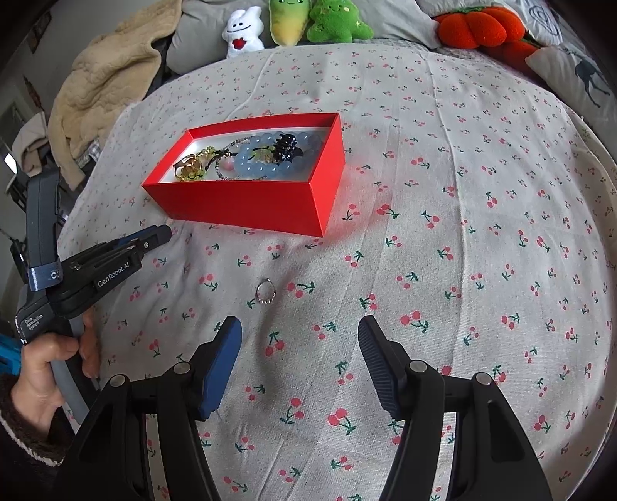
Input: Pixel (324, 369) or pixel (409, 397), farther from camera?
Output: Pixel (324, 369) is more distant.
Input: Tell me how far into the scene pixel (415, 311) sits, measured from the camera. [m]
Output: I'd estimate 0.138 meters.
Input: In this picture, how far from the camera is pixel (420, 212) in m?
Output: Around 0.171 meters.
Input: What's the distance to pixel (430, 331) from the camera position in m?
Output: It's 0.131 meters away.
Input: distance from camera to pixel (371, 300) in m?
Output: Roughly 0.149 meters.
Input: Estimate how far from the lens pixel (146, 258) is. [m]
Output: About 0.217 meters.
